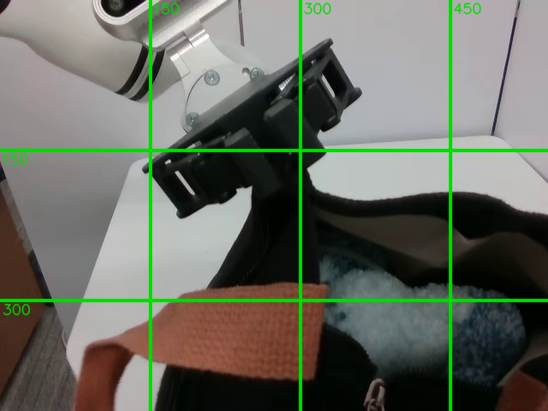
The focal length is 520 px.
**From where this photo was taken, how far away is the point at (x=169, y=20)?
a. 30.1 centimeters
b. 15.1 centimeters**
a

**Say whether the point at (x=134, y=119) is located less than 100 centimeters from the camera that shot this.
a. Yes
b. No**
a

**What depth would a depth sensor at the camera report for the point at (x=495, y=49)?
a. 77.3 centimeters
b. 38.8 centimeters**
a

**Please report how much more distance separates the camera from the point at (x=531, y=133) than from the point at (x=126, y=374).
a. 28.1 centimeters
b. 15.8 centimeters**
a

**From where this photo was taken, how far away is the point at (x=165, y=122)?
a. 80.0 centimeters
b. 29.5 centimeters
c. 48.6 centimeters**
a

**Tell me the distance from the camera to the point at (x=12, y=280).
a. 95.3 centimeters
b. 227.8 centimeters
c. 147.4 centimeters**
c

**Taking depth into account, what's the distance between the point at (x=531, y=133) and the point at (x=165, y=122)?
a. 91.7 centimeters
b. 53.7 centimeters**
b

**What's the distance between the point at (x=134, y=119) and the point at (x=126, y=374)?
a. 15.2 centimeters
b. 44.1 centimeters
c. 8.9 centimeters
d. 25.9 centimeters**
b

